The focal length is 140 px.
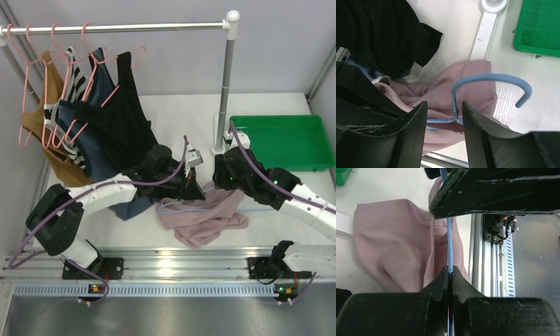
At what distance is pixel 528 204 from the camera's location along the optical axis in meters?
0.080

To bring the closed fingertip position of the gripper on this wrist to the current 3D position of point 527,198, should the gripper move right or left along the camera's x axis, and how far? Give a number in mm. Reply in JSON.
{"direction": "right", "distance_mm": 45}

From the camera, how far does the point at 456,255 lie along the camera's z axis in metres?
0.208

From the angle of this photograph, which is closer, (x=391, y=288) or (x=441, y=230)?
(x=391, y=288)

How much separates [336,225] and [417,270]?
0.145m

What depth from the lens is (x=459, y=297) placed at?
71 mm

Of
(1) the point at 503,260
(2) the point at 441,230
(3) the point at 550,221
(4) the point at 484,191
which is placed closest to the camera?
(4) the point at 484,191

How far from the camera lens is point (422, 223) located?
23.5cm

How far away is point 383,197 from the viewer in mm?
279

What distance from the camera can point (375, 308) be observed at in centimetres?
3.2

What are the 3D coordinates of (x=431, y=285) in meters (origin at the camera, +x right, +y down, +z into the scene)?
(-0.013, 0.023, 0.094)

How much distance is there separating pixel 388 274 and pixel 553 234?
0.658m

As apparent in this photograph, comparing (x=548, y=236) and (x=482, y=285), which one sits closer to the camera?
(x=482, y=285)

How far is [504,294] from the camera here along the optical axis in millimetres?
358

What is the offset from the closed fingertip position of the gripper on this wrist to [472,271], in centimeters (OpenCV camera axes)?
(5.4, 2.8, 18.7)

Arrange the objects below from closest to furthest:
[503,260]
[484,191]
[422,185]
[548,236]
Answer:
[484,191], [422,185], [503,260], [548,236]

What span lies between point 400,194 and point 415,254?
15.7cm

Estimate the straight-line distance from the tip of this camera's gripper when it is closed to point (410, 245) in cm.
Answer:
10.6

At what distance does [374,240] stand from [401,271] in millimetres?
64

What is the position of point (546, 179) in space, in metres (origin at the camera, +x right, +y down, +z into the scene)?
(0.047, -0.036, 0.067)

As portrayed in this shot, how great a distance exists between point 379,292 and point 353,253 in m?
0.078

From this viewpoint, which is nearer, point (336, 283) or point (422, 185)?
point (336, 283)

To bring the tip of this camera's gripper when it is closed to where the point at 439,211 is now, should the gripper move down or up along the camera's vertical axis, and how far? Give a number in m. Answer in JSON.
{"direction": "up", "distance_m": 0.046}

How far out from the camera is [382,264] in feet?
0.714

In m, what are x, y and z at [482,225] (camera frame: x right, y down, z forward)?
(0.094, -0.076, 0.391)

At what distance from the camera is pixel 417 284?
20.9 cm

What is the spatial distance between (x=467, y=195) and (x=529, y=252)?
463mm
